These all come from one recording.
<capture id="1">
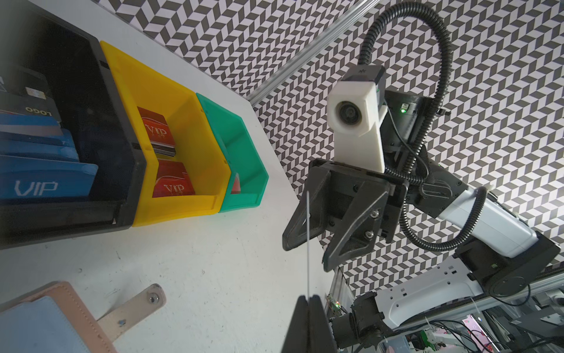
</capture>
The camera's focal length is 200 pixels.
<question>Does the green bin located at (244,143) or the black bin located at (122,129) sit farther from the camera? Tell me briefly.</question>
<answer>The green bin.</answer>
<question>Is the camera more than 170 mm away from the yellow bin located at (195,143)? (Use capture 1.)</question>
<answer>yes</answer>
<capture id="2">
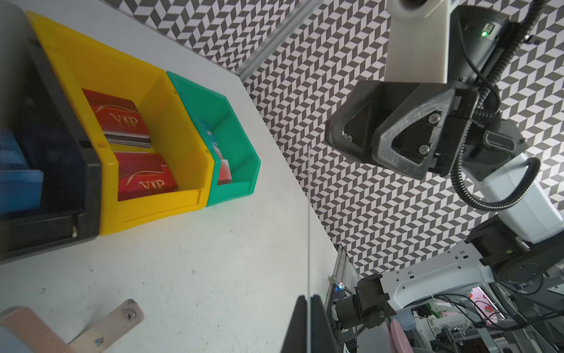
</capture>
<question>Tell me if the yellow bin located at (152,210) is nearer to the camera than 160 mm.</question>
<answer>no</answer>
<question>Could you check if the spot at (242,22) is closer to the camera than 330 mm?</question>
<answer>no</answer>
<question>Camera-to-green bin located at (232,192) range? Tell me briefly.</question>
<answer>Close to 347 mm.</answer>
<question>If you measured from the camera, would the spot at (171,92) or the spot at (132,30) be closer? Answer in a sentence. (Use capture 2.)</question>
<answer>It looks like the spot at (171,92) is nearer.</answer>
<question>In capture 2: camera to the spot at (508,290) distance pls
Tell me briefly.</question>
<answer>Close to 326 mm.</answer>
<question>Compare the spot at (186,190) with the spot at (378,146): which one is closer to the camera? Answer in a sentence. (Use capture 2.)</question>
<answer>The spot at (378,146) is closer.</answer>
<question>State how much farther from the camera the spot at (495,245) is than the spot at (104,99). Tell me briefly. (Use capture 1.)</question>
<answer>104 mm.</answer>
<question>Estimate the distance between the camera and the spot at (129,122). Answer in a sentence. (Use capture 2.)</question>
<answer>The depth is 262 mm.</answer>
